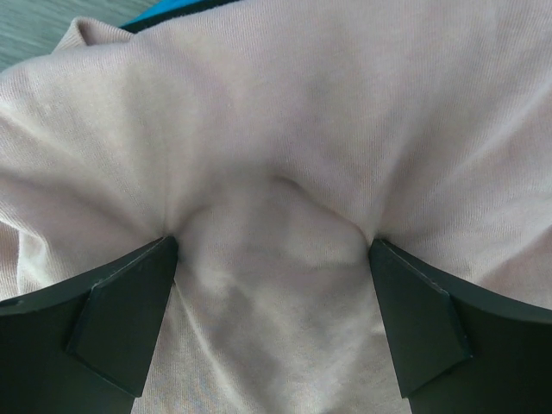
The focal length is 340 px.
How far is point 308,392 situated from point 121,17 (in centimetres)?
19.3

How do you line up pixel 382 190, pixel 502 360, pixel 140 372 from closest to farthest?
pixel 502 360 < pixel 140 372 < pixel 382 190

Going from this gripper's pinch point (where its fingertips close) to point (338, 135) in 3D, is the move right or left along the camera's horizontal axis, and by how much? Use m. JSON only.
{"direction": "right", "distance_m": 0.027}

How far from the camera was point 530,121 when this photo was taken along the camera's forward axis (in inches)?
5.02

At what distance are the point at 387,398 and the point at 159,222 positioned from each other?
13.1 centimetres

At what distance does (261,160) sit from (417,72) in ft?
0.223

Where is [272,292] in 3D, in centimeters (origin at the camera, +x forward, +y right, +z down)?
(14.9, -0.2, 3.8)

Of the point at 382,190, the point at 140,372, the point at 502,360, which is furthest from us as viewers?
the point at 382,190

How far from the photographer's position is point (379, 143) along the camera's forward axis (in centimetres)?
13.1

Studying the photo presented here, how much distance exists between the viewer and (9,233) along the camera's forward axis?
0.143m

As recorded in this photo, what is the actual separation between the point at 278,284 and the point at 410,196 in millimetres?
67

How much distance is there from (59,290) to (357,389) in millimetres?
132

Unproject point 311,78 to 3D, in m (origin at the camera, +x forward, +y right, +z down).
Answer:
(0.129, 0.013, -0.049)

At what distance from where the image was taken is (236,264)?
0.145 m

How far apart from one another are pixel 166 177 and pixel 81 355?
7.8cm

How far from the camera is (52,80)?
0.129 meters

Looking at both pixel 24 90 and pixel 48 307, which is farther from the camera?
pixel 24 90

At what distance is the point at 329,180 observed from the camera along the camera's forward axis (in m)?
0.135

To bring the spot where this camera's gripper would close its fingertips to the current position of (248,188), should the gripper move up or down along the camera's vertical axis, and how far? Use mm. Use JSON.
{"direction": "up", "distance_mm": 25}

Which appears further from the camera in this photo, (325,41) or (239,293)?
(239,293)

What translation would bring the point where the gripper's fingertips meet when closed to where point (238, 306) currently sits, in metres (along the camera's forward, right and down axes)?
(0.002, -0.015, 0.027)

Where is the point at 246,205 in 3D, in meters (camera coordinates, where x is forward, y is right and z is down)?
(0.141, -0.013, 0.000)

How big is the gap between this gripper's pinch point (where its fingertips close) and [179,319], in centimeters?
5.3

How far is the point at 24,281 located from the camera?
5.50 inches

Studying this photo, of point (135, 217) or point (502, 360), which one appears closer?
point (502, 360)

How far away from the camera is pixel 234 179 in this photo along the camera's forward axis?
139 millimetres

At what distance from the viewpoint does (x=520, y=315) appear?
0.223 ft
